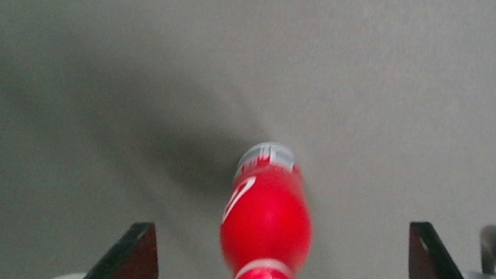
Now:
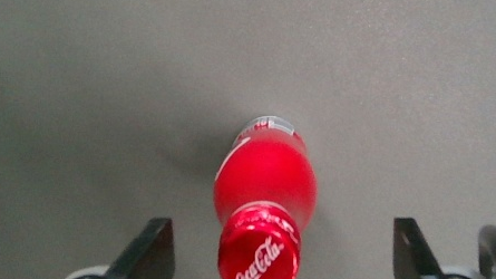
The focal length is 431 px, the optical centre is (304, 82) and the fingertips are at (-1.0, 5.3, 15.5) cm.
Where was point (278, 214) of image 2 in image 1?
out of view
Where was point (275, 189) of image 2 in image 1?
[276, 244]
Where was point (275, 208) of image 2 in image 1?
[278, 273]
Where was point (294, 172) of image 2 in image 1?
[293, 222]
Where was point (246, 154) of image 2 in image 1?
[251, 202]
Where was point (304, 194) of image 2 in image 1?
[302, 242]
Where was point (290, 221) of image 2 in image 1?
out of view
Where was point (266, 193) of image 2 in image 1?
[269, 250]
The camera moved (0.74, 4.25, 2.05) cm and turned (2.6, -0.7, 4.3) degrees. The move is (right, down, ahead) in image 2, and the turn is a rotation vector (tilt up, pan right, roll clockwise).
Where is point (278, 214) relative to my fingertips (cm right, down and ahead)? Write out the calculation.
Same point in image 1: out of view, so can't triangulate
Depth ~ 13.9 cm
Right of the camera = (x - centre x) * depth / focal length = (278 - 304) * 13.9 / 431 = -0.8 cm
Down from the camera = (y - centre y) * depth / focal length = (214 - 82) * 13.9 / 431 = 4.3 cm
From the fingertips = (right, down, depth) - fingertips = (-0.8, 4.3, 13.9) - (-1.0, 5.3, 15.5) = (0.2, -1.0, -1.6) cm
Between the fingers? maybe
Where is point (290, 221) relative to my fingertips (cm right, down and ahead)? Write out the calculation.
Same point in image 1: out of view, so can't triangulate
Depth ~ 14.0 cm
Right of the camera = (x - centre x) * depth / focal length = (290 - 304) * 14.0 / 431 = -0.5 cm
Down from the camera = (y - centre y) * depth / focal length = (221 - 82) * 14.0 / 431 = 4.5 cm
From the fingertips = (right, down, depth) - fingertips = (-0.5, 4.5, 14.0) - (-1.0, 5.3, 15.5) = (0.5, -0.8, -1.5) cm
Between the fingers? yes
